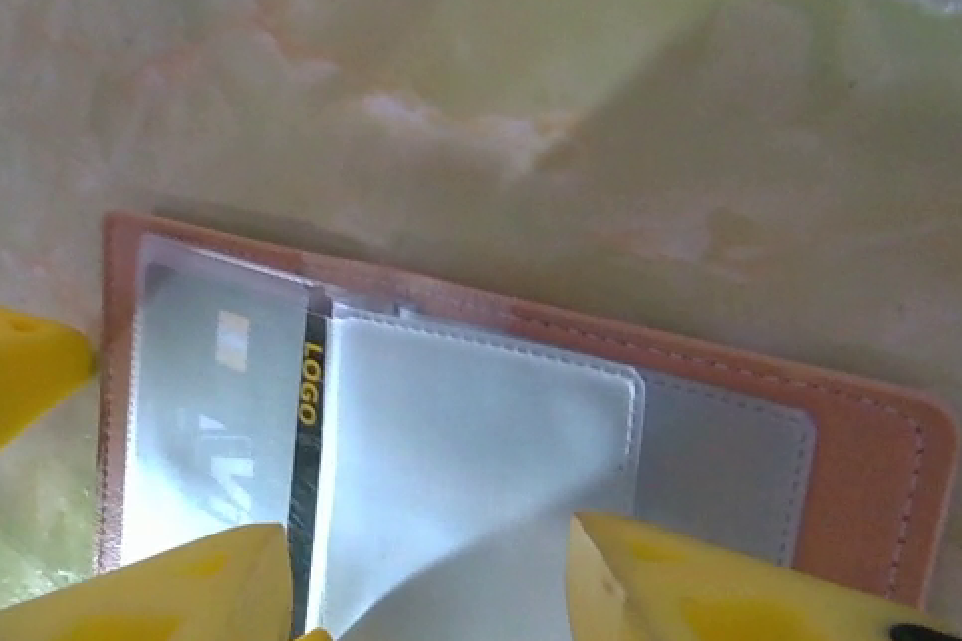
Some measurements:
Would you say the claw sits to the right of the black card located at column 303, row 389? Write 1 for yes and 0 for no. 1
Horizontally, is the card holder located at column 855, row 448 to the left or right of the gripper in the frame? right
